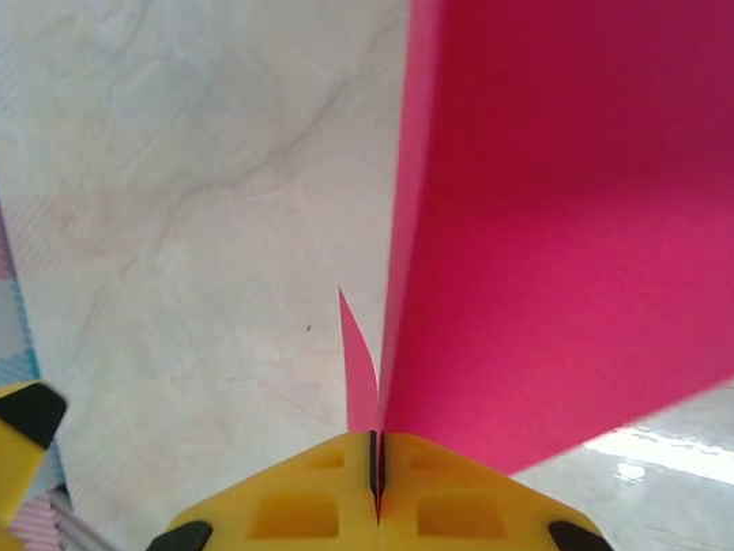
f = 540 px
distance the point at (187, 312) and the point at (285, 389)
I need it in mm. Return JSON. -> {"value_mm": 96}
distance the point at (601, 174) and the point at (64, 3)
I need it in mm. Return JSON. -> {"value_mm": 380}
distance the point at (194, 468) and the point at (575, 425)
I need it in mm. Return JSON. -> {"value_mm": 303}
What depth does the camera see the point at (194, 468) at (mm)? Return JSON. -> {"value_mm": 404}
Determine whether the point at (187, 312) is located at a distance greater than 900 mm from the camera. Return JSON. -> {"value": false}
